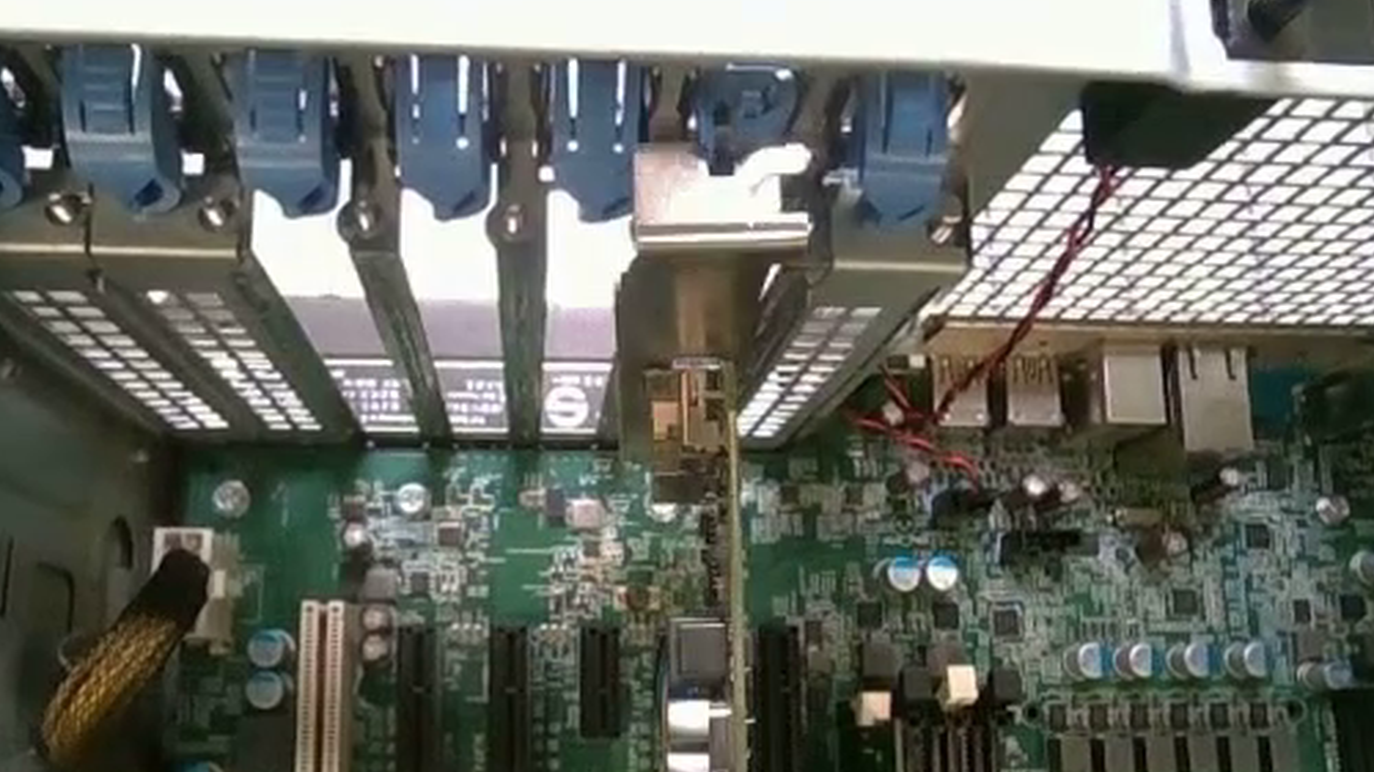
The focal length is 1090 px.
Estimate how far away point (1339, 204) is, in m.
0.177
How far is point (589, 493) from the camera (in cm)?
25.8
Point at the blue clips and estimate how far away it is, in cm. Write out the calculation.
Pixel: (446, 130)
Edges: (397, 138), (487, 138)
Size in pixels = 487 - 397 = 90 px
Physical size ~ 1.2 cm
Distance = focal length * physical size / size in pixels = 1090 * 1.2 / 90 = 14.5 cm
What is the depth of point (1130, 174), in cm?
16.8
